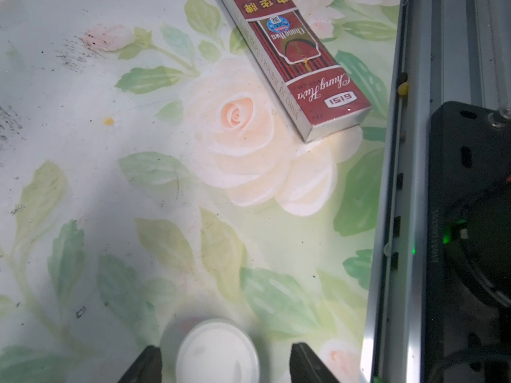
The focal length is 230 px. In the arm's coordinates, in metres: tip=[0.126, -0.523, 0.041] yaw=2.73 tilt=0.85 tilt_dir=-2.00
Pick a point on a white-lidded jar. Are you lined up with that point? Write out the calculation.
White-lidded jar: at (218, 363)
Spot straight below the gripper: (226, 347)
Gap right in the image: about -0.004 m
Gap up in the image: about -0.005 m
Image right, in the arm's axes = (cos(yaw), sin(yaw)) = (cos(2.73), sin(2.73)) = (-0.916, 0.400)
Image up, in the arm's axes = (-sin(yaw), cos(yaw)) = (-0.400, -0.916)
Move = gap right * image right + gap up * image up = -0.004 * (-0.916, 0.400) + (-0.005) * (-0.400, -0.916) = (0.006, 0.003) m
Goal = tip + move = (0.126, -0.523) + (0.006, 0.003) = (0.132, -0.520) m
Length of the move = sqrt(0.006^2 + 0.003^2) = 0.007 m
Lined up (within 0.02 m)? 0.007 < 0.02, so yes
